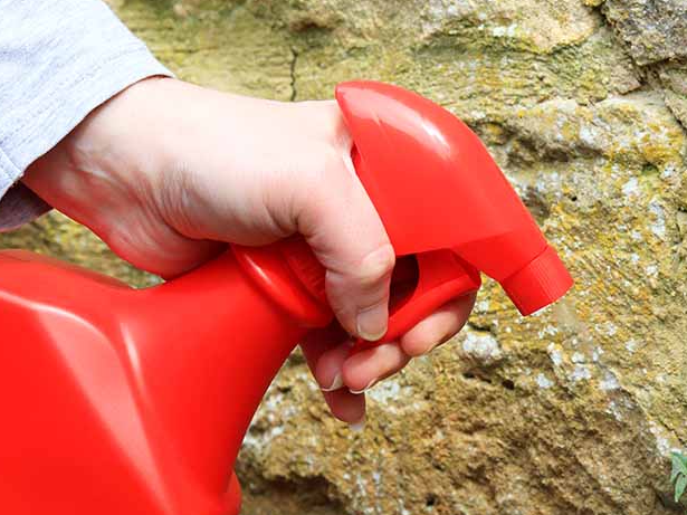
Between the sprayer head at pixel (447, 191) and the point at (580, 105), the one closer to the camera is the sprayer head at pixel (447, 191).
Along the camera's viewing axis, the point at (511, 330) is 104.1 cm out.
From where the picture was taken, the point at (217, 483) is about 88.2 cm away.
